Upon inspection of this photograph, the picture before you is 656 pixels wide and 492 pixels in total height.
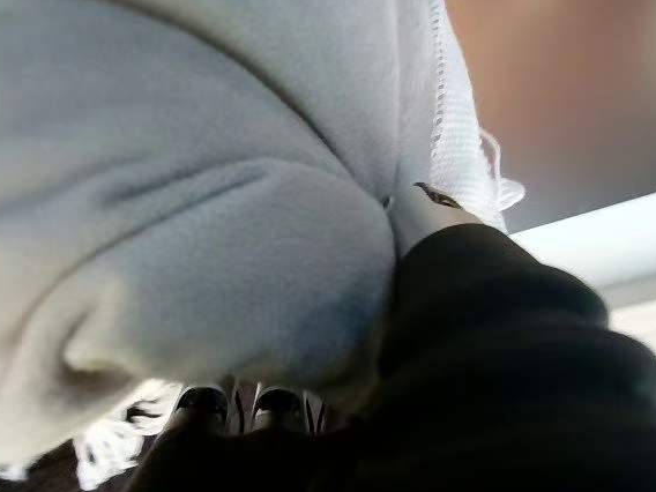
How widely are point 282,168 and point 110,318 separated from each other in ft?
0.136

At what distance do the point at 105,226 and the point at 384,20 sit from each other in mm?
76

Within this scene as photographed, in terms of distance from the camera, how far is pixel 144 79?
0.205ft

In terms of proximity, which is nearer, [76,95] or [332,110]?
[76,95]

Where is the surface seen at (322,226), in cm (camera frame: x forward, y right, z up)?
(7.0, -0.1, 0.4)

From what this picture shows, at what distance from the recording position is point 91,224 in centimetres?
6.0

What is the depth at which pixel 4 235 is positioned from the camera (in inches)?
2.28

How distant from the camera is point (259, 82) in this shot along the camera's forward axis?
2.85 inches

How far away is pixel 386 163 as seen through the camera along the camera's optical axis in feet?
0.305

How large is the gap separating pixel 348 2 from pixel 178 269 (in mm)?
67

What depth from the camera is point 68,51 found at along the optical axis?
58 mm

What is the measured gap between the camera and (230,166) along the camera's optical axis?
66mm

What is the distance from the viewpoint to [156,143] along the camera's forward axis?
0.063 m

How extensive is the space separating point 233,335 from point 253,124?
0.041m

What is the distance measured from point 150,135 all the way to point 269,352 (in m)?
0.046

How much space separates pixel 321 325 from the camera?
0.071 m

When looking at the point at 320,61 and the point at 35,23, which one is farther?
the point at 320,61

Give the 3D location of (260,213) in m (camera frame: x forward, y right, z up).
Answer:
(0.066, -0.013, 0.006)

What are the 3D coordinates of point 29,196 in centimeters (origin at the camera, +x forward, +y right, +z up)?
(5.8, -5.1, 0.8)

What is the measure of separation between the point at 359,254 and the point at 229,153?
0.033 m
